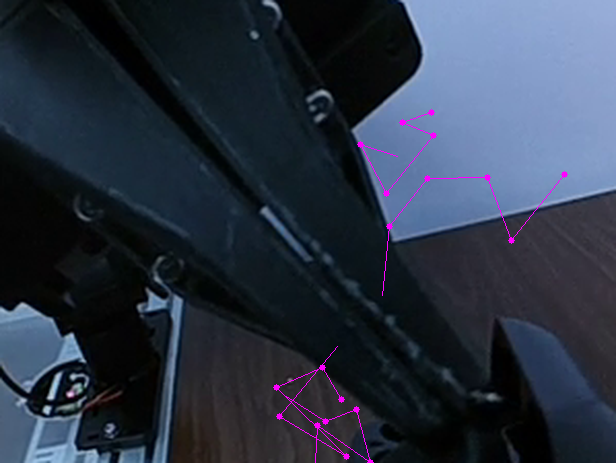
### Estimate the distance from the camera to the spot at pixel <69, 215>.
0.122m.

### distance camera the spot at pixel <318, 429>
0.508m.

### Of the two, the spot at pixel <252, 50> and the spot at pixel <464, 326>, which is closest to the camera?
The spot at pixel <252, 50>.

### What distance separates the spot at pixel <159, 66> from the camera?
0.084m.

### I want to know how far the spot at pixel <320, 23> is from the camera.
0.135m.

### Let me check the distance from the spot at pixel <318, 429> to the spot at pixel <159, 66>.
0.456m.

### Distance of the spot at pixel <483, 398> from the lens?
0.069m.

